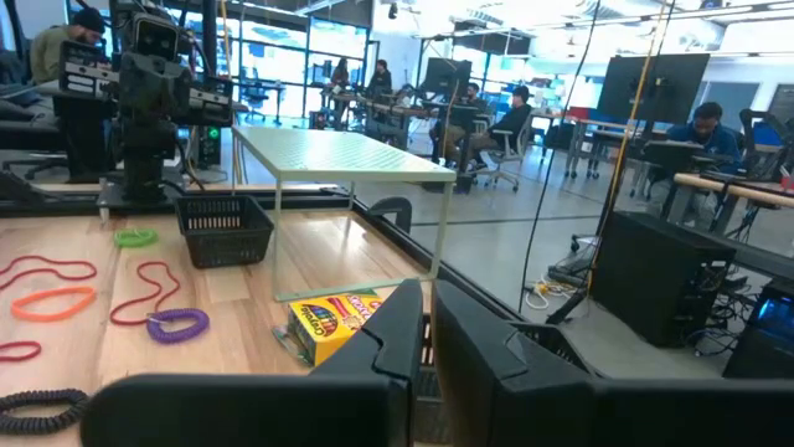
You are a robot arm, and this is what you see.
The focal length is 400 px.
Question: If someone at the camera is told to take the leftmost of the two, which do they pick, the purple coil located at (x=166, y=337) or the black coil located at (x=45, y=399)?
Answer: The black coil.

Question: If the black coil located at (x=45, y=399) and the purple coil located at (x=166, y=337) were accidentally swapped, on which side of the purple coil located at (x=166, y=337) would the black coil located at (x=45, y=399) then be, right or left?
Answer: Right.

